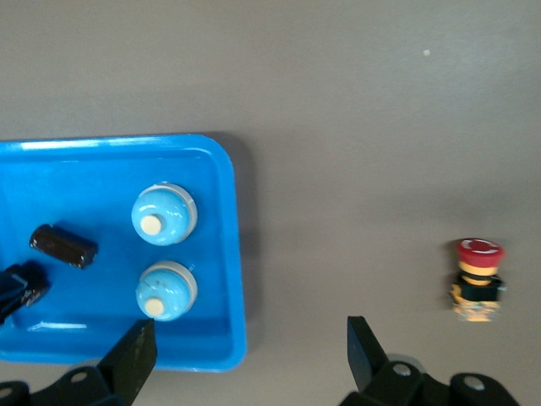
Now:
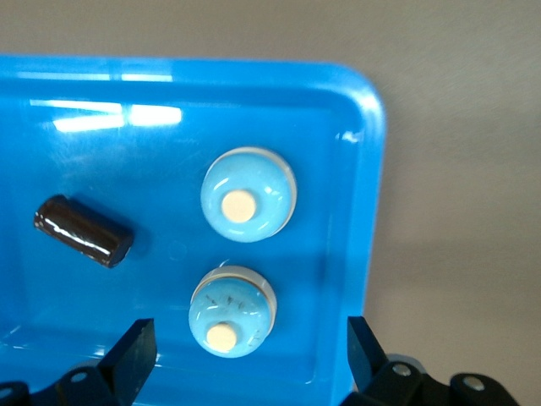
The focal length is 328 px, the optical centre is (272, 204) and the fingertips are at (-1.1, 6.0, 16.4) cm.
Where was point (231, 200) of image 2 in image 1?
[146, 222]
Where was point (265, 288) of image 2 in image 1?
[183, 273]
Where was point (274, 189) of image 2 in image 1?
[173, 211]
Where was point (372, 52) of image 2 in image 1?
[223, 117]
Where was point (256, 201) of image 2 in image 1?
[161, 221]
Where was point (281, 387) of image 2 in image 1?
[205, 340]
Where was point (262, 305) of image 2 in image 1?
[180, 284]
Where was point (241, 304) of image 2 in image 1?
[165, 285]
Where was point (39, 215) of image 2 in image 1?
[32, 238]
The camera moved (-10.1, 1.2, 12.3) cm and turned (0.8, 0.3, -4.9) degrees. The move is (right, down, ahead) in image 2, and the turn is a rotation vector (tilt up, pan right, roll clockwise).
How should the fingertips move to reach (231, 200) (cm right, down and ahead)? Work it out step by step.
Match in image 1: (146, 222)
Lens distortion: small
With the camera's turn undone = (146, 222) rotated by (-0.8, -0.3, 4.9) degrees = (143, 216)
Shift in x = 143 - 231 = -88 px
Pixels from centre = 143 - 272 = -129 px
Depth = (focal length * move right - pixels from centre * move ahead) / shift = (328 * (-10.1) - (-129) * 12.3) / (-88) = (-3312.8 - (-1586.7)) / (-88) = -1726.1 / (-88) = 19.6 cm
Right of the camera = (x - centre x) * depth / focal length = (231 - 272) * 19.6 / 328 = -2.5 cm
Down from the camera = (y - centre y) * depth / focal length = (200 - 204) * 19.6 / 328 = -0.2 cm
From the fingertips = (right, down, depth) - fingertips = (-2.5, -0.2, 19.6) - (-1.1, 6.0, 16.4) = (-1.4, -6.2, 3.2) cm
Between the fingers? no
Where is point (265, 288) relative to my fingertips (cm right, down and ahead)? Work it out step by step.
Match in image 1: (183, 273)
Lens distortion: small
With the camera's turn undone = (183, 273) rotated by (-0.8, -0.3, 4.9) degrees = (175, 270)
Shift in x = 175 - 265 = -90 px
Pixels from centre = 175 - 272 = -97 px
Depth = (focal length * move right - pixels from centre * move ahead) / shift = (328 * (-10.1) - (-97) * 12.3) / (-90) = (-3312.8 - (-1193.1)) / (-90) = -2119.7 / (-90) = 23.6 cm
Right of the camera = (x - centre x) * depth / focal length = (265 - 272) * 23.6 / 328 = -0.5 cm
Down from the camera = (y - centre y) * depth / focal length = (288 - 204) * 23.6 / 328 = 6.0 cm
From the fingertips = (right, down, depth) - fingertips = (-0.5, 6.0, 23.6) - (-1.1, 6.0, 16.4) = (0.6, 0.0, 7.2) cm
Between the fingers? no
